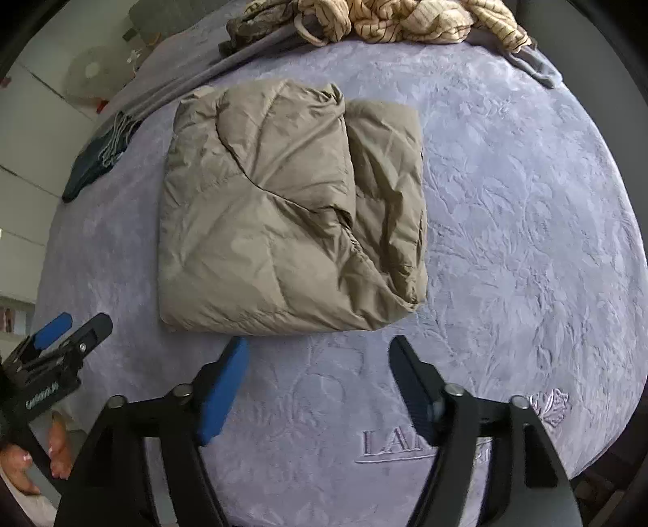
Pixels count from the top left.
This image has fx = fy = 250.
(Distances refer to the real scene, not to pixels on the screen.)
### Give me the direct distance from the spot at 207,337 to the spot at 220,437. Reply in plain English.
11.3 cm or so.

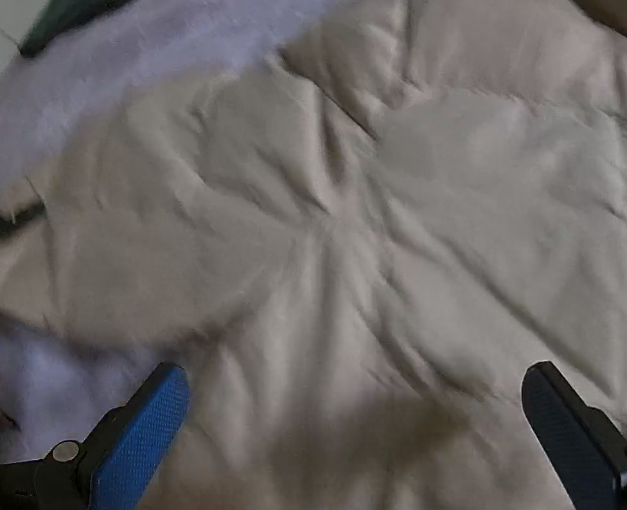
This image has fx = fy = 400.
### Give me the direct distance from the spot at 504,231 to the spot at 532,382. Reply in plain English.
4.6 cm or so.

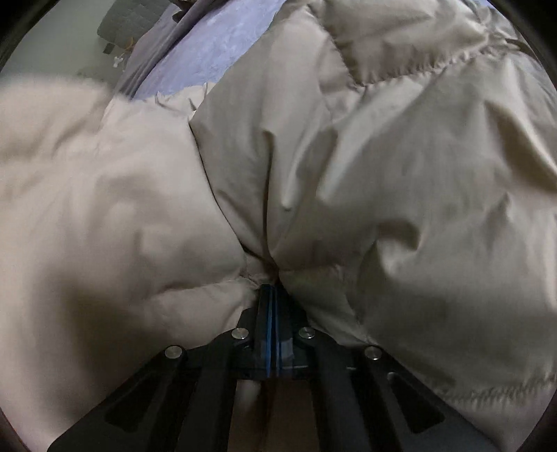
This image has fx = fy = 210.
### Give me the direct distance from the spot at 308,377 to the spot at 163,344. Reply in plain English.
6.4 cm or so.

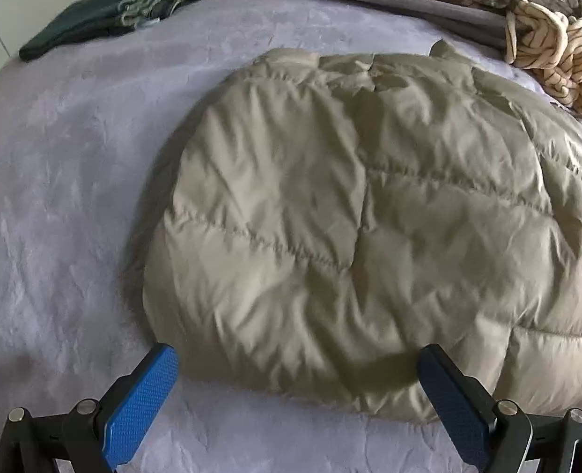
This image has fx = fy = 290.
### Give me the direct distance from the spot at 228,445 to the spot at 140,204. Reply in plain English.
15.5 cm or so.

